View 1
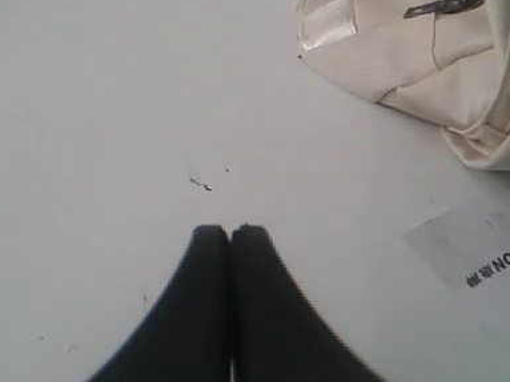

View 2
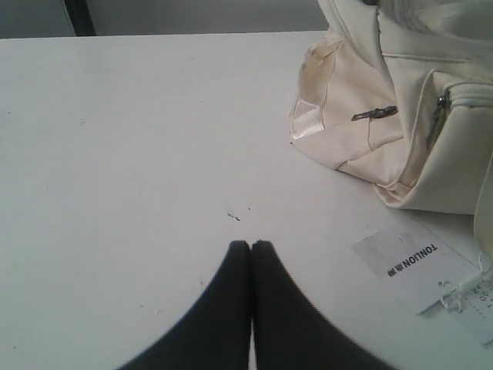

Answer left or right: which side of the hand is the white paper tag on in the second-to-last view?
Right.
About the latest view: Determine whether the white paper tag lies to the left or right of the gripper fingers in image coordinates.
Right.
